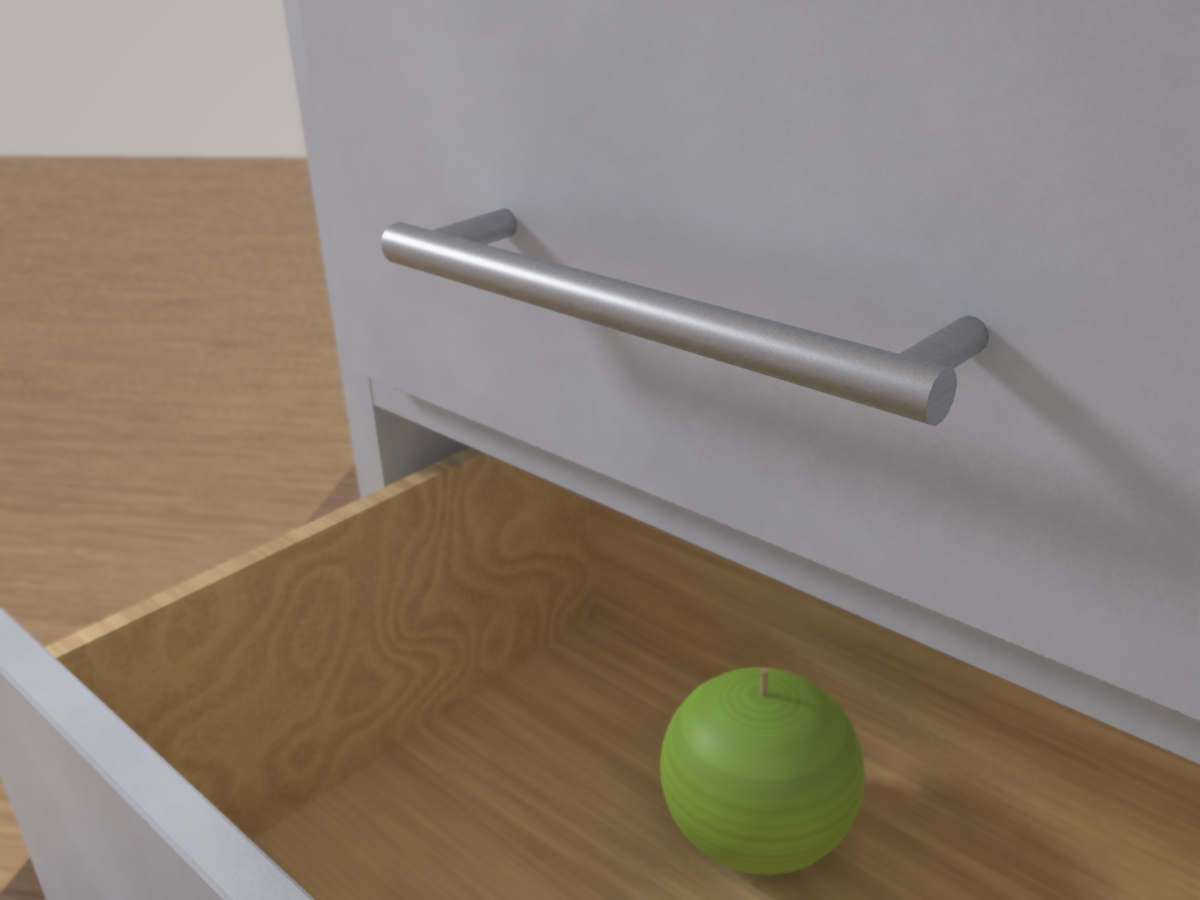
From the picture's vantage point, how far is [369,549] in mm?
417

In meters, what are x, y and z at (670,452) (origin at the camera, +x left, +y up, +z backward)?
(-0.019, -0.001, -0.303)

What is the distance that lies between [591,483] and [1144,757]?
0.192 metres

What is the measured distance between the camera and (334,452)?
260.1 cm

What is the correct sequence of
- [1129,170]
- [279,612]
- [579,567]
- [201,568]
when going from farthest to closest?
[201,568]
[579,567]
[279,612]
[1129,170]

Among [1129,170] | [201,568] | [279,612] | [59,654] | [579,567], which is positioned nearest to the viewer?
[1129,170]

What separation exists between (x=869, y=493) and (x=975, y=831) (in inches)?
8.02

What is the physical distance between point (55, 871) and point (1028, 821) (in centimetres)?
31.5

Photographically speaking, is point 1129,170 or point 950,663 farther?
point 950,663

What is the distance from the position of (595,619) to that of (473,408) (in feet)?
0.645

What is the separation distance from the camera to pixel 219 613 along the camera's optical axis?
37.7cm

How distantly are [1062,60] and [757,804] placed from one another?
0.243 meters

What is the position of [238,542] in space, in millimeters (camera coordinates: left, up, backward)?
(715, -183, -2267)

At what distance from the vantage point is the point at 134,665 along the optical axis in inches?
14.13

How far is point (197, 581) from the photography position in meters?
0.372

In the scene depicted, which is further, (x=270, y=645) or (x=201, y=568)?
(x=201, y=568)

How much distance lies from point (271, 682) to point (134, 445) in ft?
8.120

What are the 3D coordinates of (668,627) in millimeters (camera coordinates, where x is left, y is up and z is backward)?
(-30, -77, -496)

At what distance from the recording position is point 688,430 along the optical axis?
0.970 feet

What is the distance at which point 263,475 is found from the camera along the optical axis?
8.252ft

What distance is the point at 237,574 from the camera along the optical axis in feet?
1.238

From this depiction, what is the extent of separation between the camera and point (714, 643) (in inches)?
18.84
